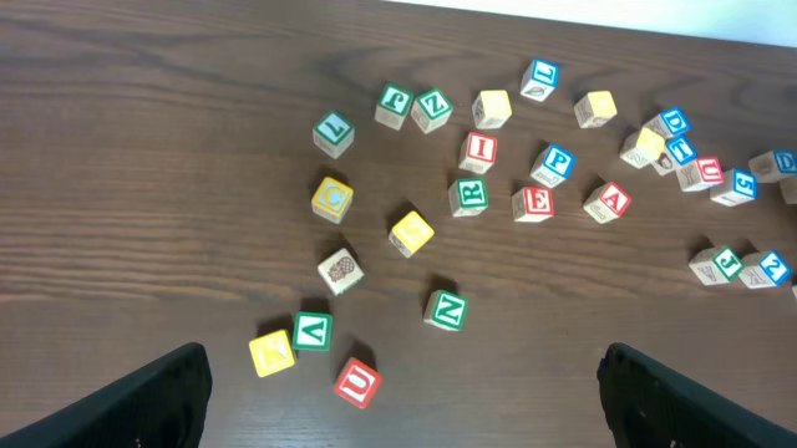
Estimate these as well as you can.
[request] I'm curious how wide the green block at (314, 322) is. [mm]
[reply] roughly 30 millimetres
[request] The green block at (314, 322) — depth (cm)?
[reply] roughly 34.4 centimetres
